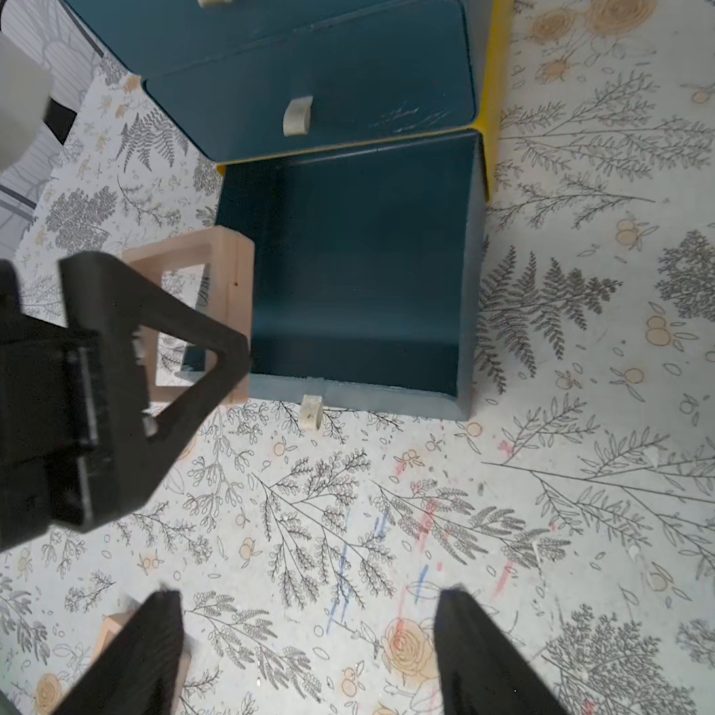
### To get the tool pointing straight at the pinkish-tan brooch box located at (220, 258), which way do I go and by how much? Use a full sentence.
The alignment correction needed for the pinkish-tan brooch box located at (220, 258) in the tool frame is 3.9 centimeters to the left and 3.5 centimeters up.

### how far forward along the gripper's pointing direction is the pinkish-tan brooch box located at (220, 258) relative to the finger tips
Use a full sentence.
Measured along the approach axis, the fingertips are short of the pinkish-tan brooch box located at (220, 258) by 13.0 centimeters.

